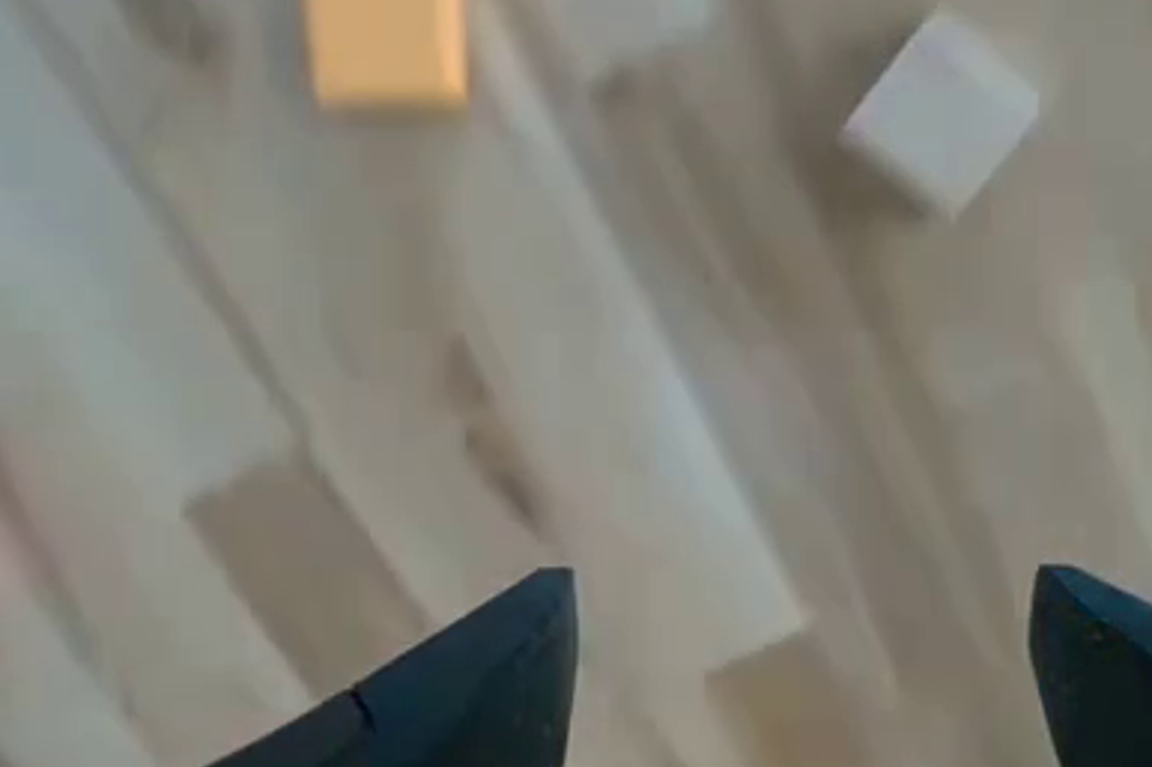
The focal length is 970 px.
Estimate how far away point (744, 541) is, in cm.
24.8
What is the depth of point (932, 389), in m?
0.236
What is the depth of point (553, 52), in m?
0.214
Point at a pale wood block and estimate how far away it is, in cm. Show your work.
Position in the image: (938, 123)
Edge pixels: (889, 69), (1001, 159)
Size in pixels = √((1001 - 889)² + (159 - 69)²) = 144 px
Physical size ≈ 3.0 cm
Distance = focal length · physical size / size in pixels = 970 · 3.0 / 144 = 20.2 cm
